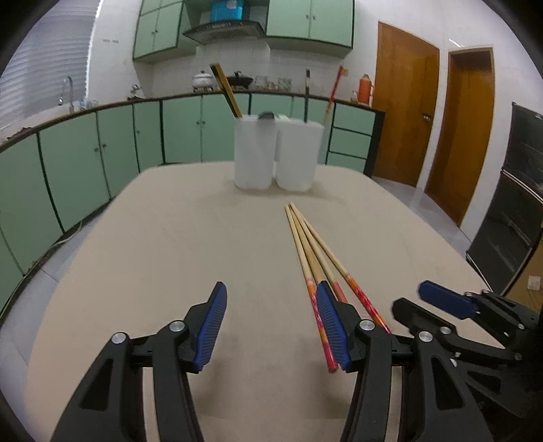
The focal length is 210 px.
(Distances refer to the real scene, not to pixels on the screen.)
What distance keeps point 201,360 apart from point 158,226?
22.4 centimetres

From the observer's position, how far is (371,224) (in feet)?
0.957

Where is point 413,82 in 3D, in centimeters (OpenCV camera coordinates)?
(167.3, -176.2, 153.9)

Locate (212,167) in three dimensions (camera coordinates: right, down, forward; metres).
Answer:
(-0.133, -0.145, 0.445)

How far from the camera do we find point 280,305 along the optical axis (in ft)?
0.548

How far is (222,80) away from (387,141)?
2488mm

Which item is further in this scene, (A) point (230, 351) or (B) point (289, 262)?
(B) point (289, 262)

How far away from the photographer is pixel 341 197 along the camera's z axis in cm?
36.4

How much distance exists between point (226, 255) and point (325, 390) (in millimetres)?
157

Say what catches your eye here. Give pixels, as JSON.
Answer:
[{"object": "green-cabinet", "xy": [85, 153]}]

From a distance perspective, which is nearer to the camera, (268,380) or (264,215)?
(268,380)

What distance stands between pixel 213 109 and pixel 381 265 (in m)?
1.954

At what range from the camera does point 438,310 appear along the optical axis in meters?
0.156

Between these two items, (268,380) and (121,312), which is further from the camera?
(121,312)

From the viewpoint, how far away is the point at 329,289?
0.359 ft

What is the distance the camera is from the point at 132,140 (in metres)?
1.370

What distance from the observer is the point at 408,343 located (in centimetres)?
6.7

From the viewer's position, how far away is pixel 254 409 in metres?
0.094
